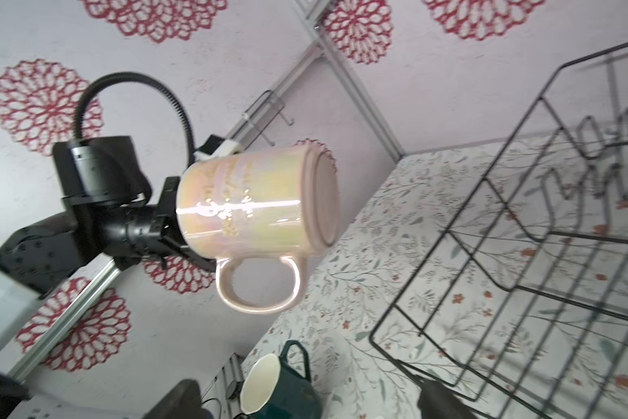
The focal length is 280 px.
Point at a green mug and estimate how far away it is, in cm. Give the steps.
Location: (279, 398)
Edge pixels: (240, 402), (310, 383)
Size in the image = √((310 − 240)² + (402 − 383)²) = 73 px
Actual size ≈ 10.7 cm
Distance from the camera = focal length × actual size / size in the image = 280 × 10.7 / 73 = 41.0 cm
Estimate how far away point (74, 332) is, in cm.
61.3
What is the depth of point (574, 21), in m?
0.38
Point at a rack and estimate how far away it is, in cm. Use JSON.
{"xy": [574, 236], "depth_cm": 34.1}
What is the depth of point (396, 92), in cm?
69.2
